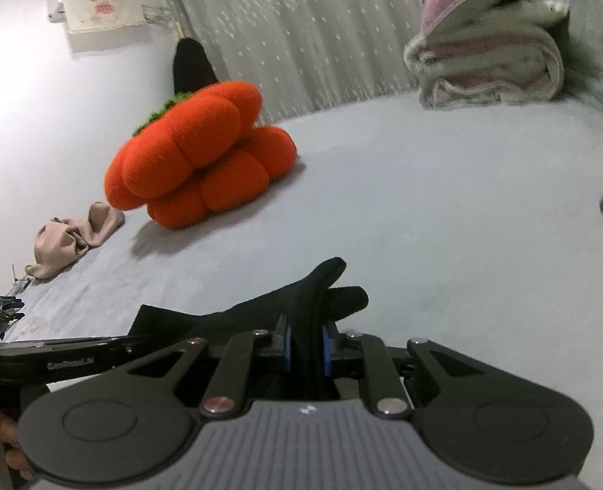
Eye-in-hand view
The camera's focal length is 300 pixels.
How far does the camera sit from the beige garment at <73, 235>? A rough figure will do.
Roughly 70 cm.
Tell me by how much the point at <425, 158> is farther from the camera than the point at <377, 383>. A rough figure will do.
Roughly 40 cm.
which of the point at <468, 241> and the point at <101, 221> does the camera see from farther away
The point at <101, 221>.
